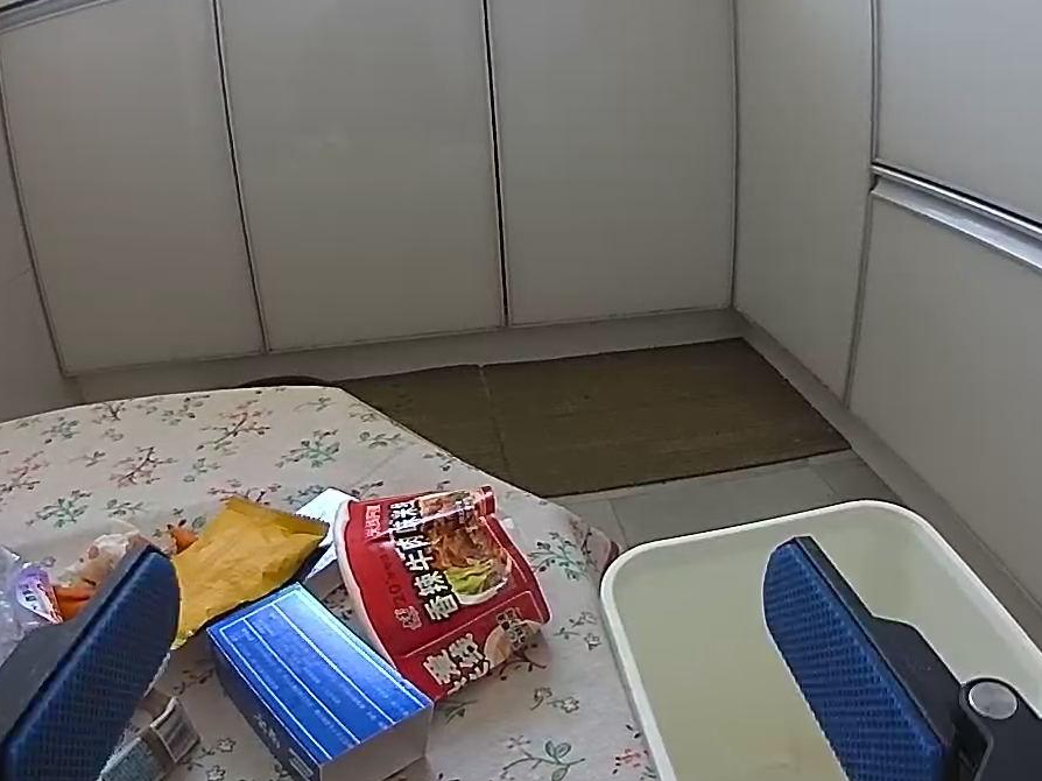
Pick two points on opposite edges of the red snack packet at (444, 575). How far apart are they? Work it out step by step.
Physical size: about 8.3 cm
Edge pixels: (359, 620), (511, 540)
Size in the image = sqrt((511 - 359)^2 + (620 - 540)^2) = 172 px
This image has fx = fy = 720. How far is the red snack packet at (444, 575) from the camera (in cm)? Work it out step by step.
Distance = focal length * physical size / size in the image = 720 * 8.3 / 172 = 34.7 cm
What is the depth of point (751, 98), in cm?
100.3
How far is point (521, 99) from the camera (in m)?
1.030
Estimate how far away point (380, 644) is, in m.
0.310
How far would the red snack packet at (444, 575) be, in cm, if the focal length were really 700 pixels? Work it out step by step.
Distance = focal length * physical size / size in the image = 700 * 8.3 / 172 = 33.8 cm
